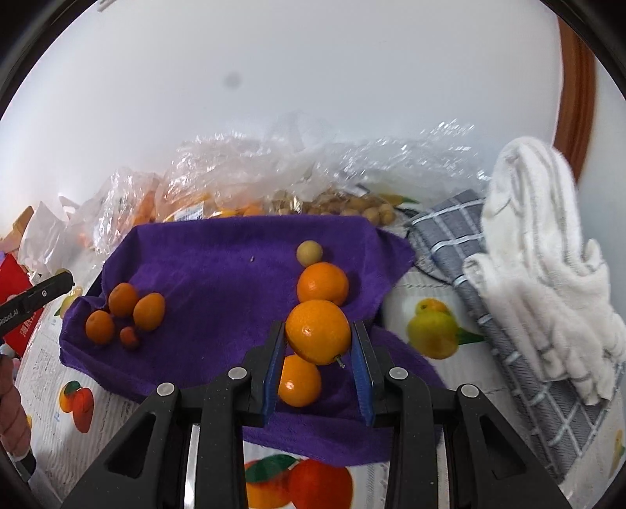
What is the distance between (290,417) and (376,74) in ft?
1.244

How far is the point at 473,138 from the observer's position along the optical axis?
0.205 m

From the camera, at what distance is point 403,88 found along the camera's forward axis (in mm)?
253

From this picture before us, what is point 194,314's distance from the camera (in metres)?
0.210

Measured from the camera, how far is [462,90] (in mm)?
236

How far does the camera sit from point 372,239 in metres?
0.228

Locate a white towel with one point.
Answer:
[547, 274]

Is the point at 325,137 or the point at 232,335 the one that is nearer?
the point at 232,335

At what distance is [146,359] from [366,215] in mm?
290

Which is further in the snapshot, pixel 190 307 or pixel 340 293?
pixel 190 307

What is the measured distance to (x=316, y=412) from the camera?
14.4cm

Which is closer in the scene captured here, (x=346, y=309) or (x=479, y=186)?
(x=346, y=309)

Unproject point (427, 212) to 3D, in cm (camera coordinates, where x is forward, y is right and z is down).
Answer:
(25.1, 12.6, -6.1)

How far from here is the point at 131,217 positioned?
0.287 m

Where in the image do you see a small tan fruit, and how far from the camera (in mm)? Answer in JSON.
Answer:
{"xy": [309, 251], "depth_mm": 237}

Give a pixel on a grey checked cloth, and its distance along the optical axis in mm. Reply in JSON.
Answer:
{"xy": [450, 242], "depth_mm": 218}

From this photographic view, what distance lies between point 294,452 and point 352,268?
0.561 feet

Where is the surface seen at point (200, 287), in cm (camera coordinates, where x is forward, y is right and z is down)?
(23.4, -12.3, 2.3)

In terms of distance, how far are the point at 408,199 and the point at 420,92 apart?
6.43 inches

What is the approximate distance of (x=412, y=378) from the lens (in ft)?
0.238
